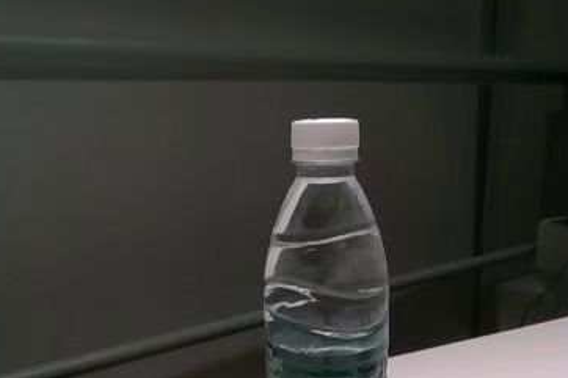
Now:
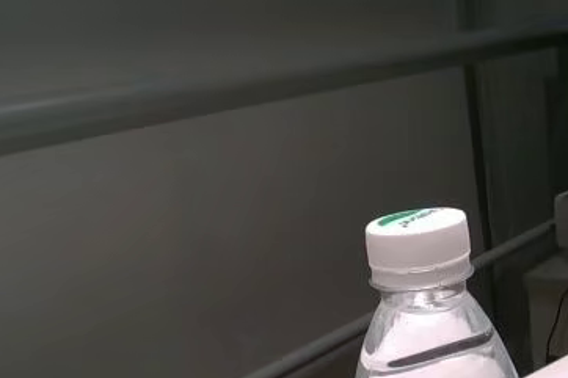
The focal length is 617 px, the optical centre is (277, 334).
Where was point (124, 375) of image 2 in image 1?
[119, 304]
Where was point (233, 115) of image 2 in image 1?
[256, 91]
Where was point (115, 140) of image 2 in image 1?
[147, 93]
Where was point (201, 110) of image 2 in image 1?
[224, 74]
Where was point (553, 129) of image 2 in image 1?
[550, 160]
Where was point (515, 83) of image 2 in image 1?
[526, 115]
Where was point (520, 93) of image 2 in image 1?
[529, 124]
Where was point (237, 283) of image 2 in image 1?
[234, 243]
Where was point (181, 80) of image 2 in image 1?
[210, 45]
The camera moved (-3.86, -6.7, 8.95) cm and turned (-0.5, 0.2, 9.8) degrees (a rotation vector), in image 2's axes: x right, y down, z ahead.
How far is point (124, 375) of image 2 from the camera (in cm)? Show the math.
Same point in image 1: (119, 304)
Lens distortion: small
Without the rotation = (119, 304) rotated by (0.5, -0.2, -9.8) degrees = (113, 326)
Parallax in y = 326 - 375 = -49 px
Pixels from centre = 326 - 334 = -8 px
Depth = (focal length * move down - pixels from centre * move ahead) / parallax = (617 * (-6.7) - (-8) * 8.95) / (-49) = (-4133.9 - (-71.6)) / (-49) = -4062.3 / (-49) = 82.9 cm
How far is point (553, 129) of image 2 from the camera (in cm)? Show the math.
Same point in image 1: (550, 160)
Lens distortion: small
Without the rotation = (550, 160) rotated by (0.5, -0.2, -9.8) degrees = (514, 111)
Parallax in x = 514 - 553 = -39 px
Pixels from centre = 514 - 277 = 237 px
Depth = (focal length * move right - pixels from centre * move ahead) / parallax = (617 * (-3.86) - 237 * 8.95) / (-39) = (-2381.62 - 2121.15) / (-39) = -4502.77 / (-39) = 115.5 cm
